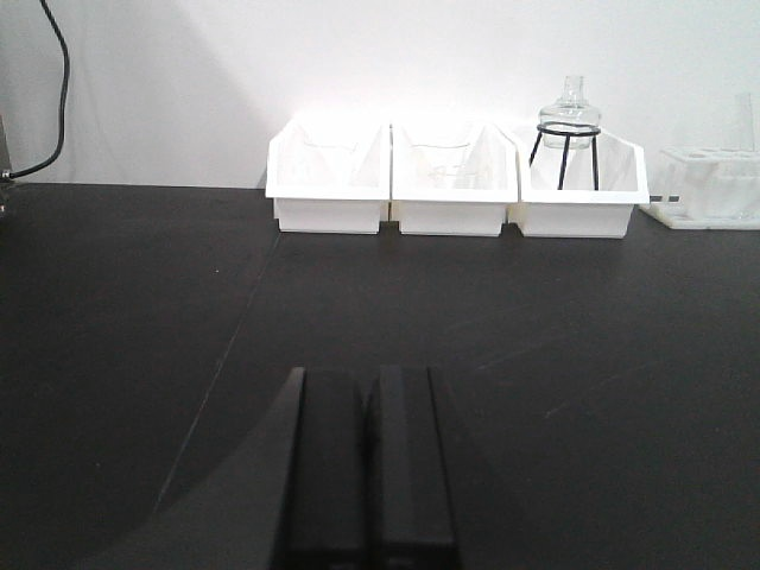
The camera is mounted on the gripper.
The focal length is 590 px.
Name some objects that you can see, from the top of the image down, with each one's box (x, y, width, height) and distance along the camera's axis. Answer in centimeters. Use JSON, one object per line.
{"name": "clear glass flask", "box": [539, 76, 62, 74], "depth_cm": 73.0}
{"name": "white plastic bin", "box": [266, 115, 125, 119], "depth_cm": 87.2}
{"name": "white plastic bin", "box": [392, 120, 126, 116], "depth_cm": 88.2}
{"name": "black metal tripod stand", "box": [528, 121, 73, 69], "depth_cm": 73.1}
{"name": "white plastic bin", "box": [509, 126, 141, 113], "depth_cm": 71.4}
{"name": "white plastic bin", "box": [642, 147, 118, 82], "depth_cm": 78.2}

